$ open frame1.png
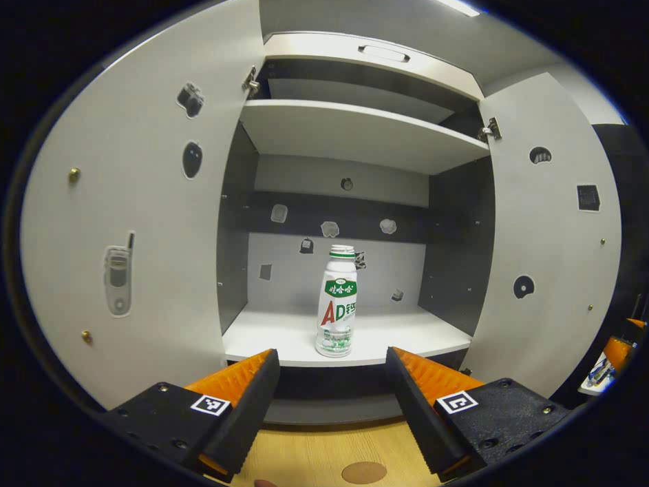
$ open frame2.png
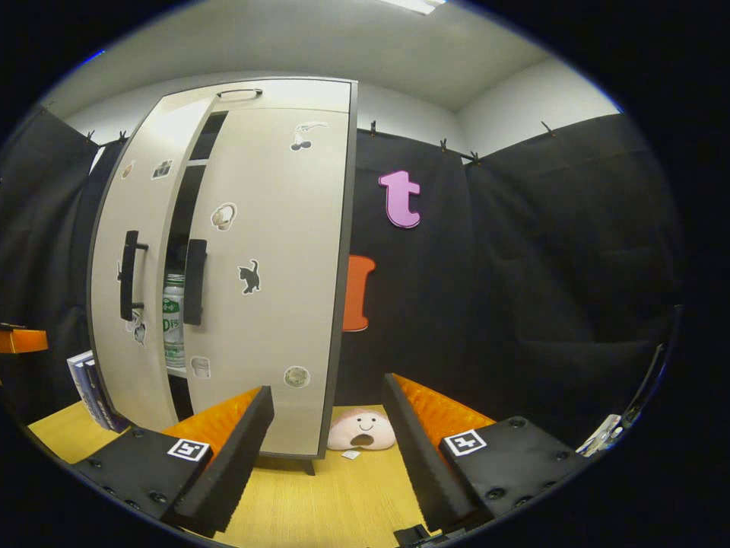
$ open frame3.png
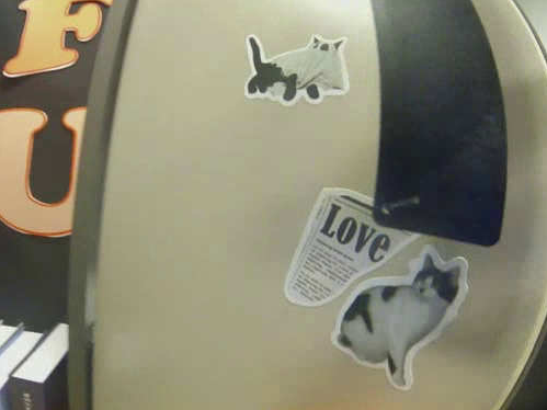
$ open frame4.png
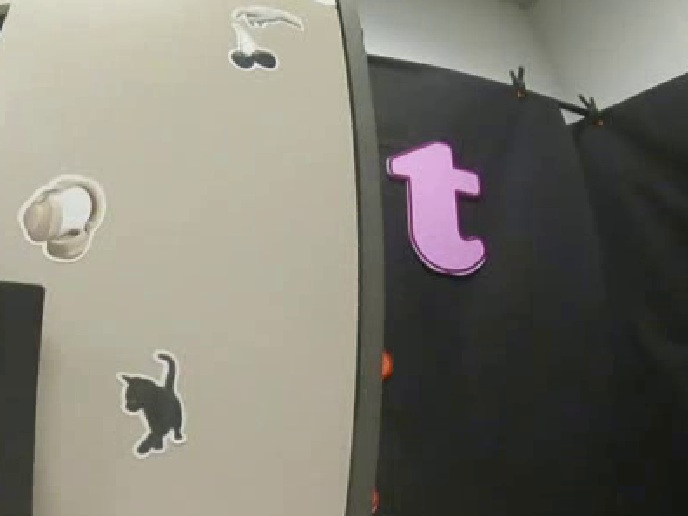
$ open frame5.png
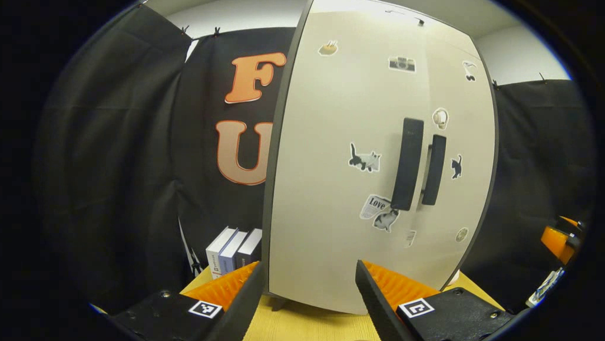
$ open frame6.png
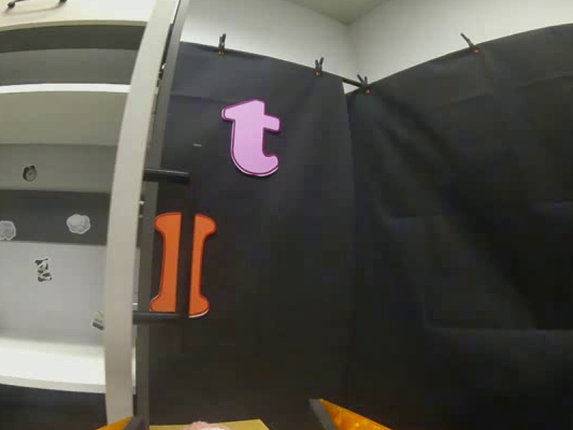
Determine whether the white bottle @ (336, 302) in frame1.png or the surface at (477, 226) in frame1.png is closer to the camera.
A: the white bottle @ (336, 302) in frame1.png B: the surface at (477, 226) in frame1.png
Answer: A
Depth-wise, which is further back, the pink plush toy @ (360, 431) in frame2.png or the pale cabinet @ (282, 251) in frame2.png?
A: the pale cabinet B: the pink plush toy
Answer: B
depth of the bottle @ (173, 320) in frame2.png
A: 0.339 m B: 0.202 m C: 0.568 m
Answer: A
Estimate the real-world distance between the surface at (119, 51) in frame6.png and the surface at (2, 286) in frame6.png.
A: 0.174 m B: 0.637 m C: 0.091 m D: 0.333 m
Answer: B
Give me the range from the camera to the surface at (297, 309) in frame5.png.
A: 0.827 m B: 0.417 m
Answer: B
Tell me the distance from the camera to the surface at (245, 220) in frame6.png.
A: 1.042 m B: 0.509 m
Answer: A
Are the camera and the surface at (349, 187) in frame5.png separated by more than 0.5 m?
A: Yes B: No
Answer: B
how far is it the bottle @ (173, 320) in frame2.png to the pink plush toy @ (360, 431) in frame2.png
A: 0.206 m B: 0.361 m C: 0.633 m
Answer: C
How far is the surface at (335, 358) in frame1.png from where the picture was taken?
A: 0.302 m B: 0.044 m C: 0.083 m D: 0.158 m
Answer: A
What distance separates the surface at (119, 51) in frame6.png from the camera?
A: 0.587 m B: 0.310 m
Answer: A
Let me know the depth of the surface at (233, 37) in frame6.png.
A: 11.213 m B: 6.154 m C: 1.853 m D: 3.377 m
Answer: C
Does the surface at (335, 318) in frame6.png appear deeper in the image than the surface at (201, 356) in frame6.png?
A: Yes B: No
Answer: A
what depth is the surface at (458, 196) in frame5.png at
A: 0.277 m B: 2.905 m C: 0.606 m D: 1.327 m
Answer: A
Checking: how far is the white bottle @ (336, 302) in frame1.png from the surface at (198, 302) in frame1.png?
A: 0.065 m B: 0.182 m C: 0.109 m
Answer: B
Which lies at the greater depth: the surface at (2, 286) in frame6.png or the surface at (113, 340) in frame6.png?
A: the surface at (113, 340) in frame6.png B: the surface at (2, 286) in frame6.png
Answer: B
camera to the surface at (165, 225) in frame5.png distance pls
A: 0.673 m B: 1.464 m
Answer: A
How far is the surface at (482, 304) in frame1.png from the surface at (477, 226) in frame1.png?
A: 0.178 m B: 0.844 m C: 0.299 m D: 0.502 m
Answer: A
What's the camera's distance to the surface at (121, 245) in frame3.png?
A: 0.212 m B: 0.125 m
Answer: A
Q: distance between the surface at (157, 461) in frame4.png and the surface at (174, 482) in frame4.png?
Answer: 0.019 m
